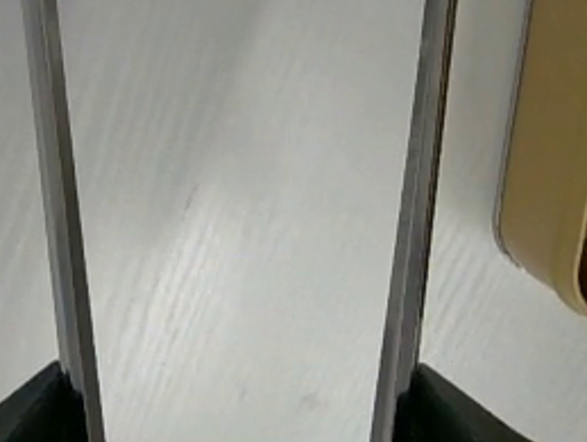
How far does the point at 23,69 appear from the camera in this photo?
0.879 ft

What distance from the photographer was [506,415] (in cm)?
32.6

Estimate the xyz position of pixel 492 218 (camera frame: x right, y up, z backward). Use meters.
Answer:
(0.067, 0.000, -0.304)

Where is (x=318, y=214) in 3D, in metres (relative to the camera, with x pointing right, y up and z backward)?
(0.008, 0.002, -0.295)

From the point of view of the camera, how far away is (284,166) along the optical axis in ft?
0.947

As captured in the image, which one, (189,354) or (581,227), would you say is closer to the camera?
(581,227)

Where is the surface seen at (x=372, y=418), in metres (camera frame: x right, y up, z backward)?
(0.028, -0.071, -0.317)

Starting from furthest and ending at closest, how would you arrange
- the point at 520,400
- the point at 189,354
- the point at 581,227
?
the point at 520,400 > the point at 189,354 > the point at 581,227

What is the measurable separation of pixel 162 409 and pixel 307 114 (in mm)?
112

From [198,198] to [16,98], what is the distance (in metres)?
0.064

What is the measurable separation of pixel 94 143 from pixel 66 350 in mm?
68

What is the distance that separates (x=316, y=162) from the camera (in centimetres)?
29.0

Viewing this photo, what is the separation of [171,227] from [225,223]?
18mm

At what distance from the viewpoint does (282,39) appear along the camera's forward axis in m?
0.278

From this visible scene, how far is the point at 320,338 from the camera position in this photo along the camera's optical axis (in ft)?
1.005

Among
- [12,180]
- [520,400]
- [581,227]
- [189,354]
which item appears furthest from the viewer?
[520,400]

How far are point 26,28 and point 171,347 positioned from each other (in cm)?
11.2

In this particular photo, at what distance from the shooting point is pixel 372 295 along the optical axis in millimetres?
305

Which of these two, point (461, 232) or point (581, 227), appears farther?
point (461, 232)

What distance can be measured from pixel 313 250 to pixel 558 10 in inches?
4.14

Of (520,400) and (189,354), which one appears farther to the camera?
(520,400)

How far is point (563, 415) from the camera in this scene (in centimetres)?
33.0

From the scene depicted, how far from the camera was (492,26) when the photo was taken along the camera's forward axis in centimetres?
28.8
